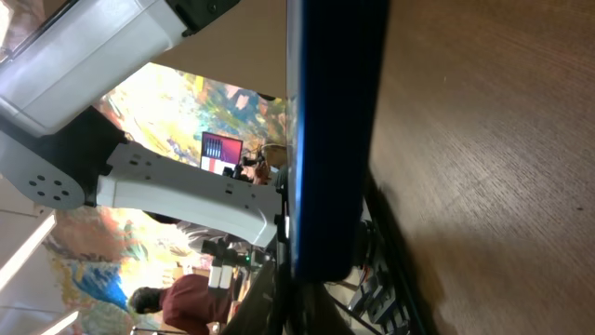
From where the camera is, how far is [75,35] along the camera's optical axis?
218mm

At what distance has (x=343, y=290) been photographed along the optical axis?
47.1 centimetres

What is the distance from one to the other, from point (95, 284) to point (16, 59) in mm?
4141

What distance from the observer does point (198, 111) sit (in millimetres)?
2515

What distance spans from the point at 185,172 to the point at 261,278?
296mm

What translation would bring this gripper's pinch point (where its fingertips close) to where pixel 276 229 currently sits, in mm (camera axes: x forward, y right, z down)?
(265, -22, 39)

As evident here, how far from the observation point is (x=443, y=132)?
354mm

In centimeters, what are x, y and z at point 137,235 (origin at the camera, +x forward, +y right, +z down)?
(321.2, -168.7, 73.4)

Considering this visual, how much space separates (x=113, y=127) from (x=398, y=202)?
0.369 meters

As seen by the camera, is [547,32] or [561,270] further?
[547,32]

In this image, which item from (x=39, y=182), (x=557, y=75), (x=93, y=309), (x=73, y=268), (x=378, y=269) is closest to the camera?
(x=557, y=75)

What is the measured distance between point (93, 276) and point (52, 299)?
535 millimetres

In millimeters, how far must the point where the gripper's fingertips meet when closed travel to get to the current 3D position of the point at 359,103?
75

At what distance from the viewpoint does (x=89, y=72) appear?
0.235 meters

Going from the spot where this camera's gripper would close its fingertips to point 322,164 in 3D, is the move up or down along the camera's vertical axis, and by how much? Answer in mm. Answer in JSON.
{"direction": "up", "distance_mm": 35}

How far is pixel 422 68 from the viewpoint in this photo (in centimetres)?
42.7

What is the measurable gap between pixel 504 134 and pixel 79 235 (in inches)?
153.11

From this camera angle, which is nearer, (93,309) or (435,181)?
(435,181)

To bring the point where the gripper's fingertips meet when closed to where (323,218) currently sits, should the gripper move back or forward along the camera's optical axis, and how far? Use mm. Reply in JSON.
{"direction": "back", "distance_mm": 56}

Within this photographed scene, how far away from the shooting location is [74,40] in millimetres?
220

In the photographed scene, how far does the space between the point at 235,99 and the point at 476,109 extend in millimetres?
2328

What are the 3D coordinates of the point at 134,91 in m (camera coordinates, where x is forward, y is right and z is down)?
(2.411, -1.290, -0.607)

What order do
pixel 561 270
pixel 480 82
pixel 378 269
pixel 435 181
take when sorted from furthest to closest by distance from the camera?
pixel 378 269, pixel 435 181, pixel 480 82, pixel 561 270

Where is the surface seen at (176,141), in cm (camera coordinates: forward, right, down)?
(263.9, -103.9, -22.1)

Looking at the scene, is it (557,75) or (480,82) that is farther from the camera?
(480,82)

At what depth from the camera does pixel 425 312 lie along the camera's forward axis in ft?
1.063

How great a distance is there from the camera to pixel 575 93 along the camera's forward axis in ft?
0.720
